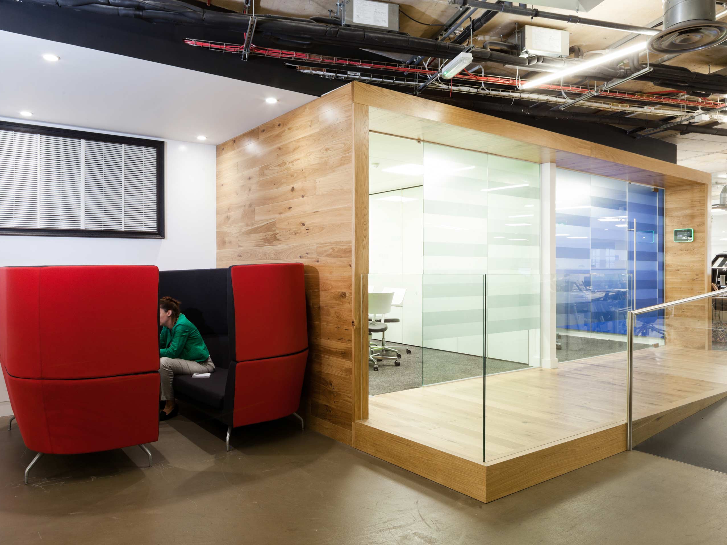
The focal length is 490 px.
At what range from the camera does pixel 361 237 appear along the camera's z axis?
12.1 feet

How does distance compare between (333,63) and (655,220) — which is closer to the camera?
(333,63)

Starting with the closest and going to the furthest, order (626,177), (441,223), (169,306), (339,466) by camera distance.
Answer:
1. (339,466)
2. (169,306)
3. (441,223)
4. (626,177)

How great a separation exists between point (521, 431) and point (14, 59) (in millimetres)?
4222

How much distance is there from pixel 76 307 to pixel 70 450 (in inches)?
35.5

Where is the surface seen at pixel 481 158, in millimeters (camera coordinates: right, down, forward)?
(1353, -1305, 5588)

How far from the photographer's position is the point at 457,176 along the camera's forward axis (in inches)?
211

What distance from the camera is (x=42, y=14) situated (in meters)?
3.06

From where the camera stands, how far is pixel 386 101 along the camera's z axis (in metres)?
3.85

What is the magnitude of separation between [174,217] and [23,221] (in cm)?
139

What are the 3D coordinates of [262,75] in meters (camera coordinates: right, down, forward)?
(-0.80, -1.57, 3.88)

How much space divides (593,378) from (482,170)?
279cm

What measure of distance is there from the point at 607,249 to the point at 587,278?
165 inches

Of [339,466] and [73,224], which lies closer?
[339,466]

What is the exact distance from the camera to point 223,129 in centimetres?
503

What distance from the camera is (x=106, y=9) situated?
10.4 feet

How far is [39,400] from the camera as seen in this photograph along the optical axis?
9.70ft

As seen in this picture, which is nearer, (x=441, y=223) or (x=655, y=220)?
(x=441, y=223)

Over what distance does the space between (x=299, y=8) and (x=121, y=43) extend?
1574 millimetres

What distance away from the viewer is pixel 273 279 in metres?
3.69

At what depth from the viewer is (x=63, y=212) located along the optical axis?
15.9 feet

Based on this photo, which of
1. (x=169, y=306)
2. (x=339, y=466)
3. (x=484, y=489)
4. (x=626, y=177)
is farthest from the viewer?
(x=626, y=177)

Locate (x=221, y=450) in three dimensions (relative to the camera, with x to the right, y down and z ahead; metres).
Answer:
(-1.04, 1.31, 3.59)
